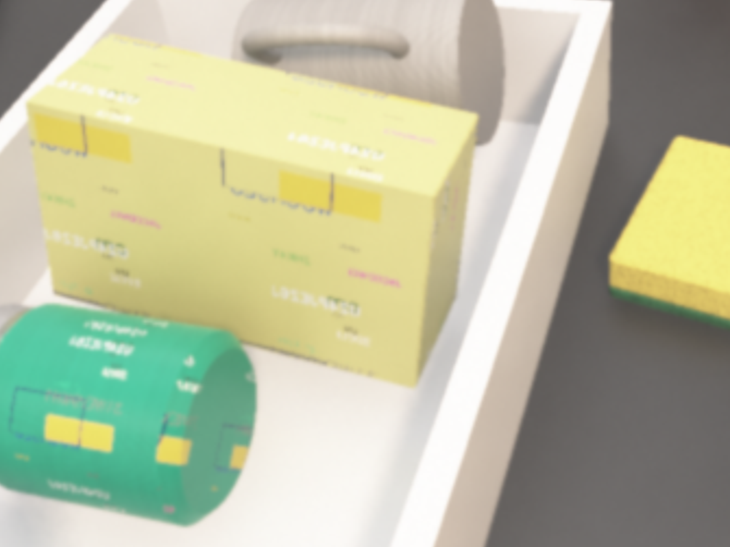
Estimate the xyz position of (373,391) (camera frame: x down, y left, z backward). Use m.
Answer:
(0.051, -0.004, -0.493)

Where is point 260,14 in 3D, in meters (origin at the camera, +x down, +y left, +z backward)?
(-0.121, 0.048, -0.538)

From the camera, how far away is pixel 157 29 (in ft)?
2.107

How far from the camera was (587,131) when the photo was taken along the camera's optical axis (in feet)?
1.777

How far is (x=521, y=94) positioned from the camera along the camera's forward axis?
60.0 centimetres

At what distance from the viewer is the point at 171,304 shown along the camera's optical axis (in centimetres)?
48.2

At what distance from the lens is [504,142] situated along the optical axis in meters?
0.604

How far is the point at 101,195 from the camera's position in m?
0.459

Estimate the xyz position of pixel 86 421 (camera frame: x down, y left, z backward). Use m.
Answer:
(0.053, 0.099, -0.415)

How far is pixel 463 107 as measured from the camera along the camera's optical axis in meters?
0.501

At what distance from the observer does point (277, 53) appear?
52.3cm

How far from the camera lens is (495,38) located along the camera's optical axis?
0.545 meters
